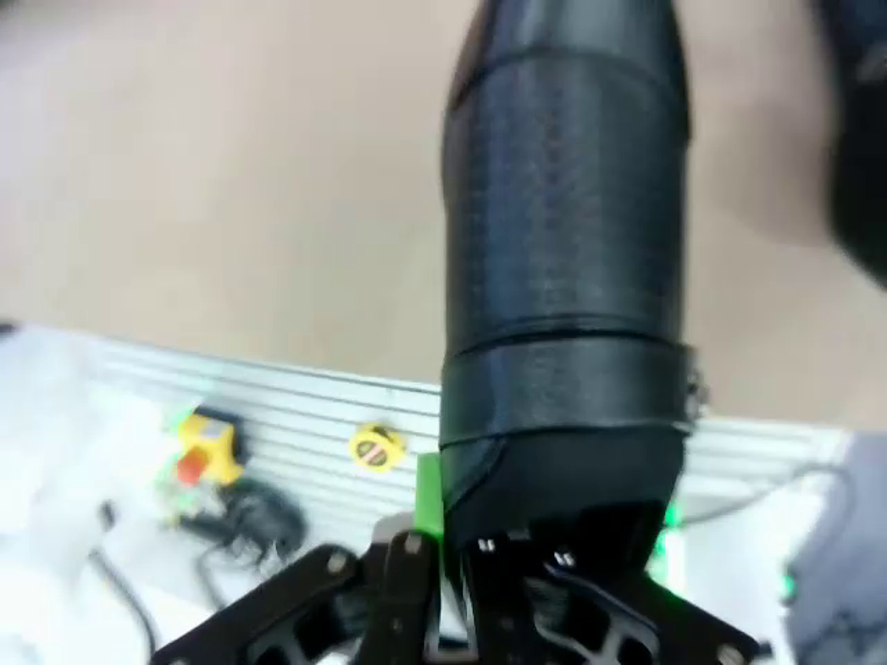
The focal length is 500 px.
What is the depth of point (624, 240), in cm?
10.3
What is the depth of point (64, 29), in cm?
27.3
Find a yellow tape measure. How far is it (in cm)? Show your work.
Position in the image: (377, 446)
Endpoints: (358, 429), (394, 464)
Size in the image = sqrt((394 - 358)^2 + (464 - 429)^2) = 50 px
Physical size ≈ 5.8 cm
Distance = focal length * physical size / size in the image = 500 * 5.8 / 50 = 58.0 cm
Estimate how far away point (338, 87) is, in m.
0.270
